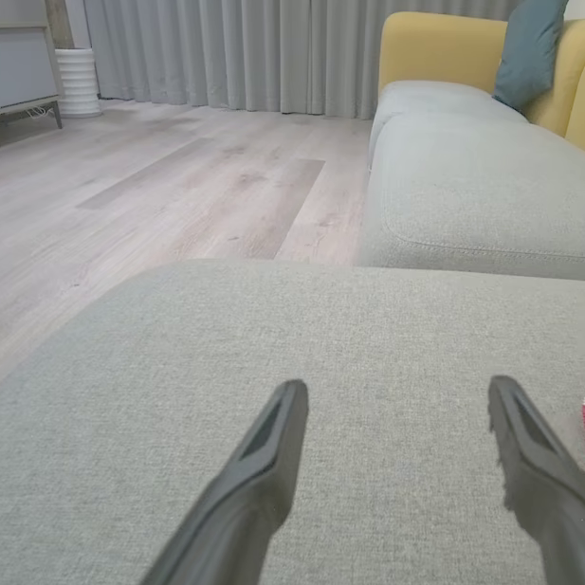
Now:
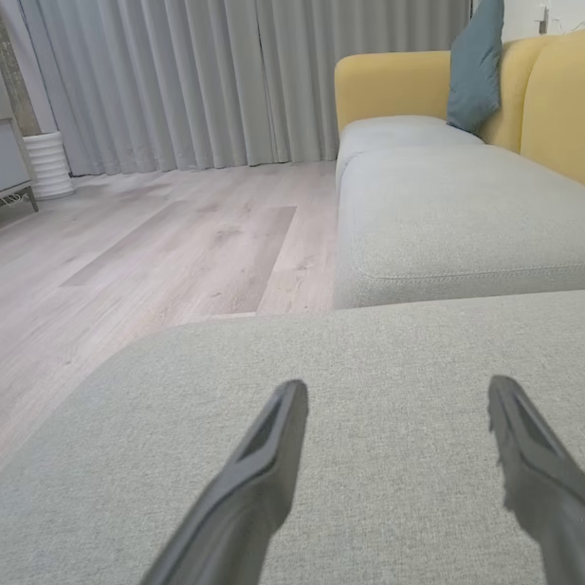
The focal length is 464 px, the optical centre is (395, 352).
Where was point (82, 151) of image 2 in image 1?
[113, 72]
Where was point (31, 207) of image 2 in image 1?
[55, 123]
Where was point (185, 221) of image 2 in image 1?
[210, 159]
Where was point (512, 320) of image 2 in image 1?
[554, 303]
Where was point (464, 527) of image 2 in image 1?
[494, 511]
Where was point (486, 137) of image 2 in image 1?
[532, 116]
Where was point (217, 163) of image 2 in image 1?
[249, 105]
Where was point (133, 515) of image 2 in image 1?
[138, 446]
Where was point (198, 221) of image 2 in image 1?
[223, 161]
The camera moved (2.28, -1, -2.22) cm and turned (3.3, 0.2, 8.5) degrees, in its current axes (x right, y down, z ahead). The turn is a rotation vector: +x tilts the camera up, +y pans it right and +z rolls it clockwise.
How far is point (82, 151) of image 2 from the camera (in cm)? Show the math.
Match in image 1: (113, 72)
Lens distortion: too large to triangulate
Depth by eye ~ 341.7 cm
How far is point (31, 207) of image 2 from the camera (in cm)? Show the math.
Match in image 1: (55, 123)
Lens distortion: too large to triangulate
Depth by eye ~ 264.4 cm
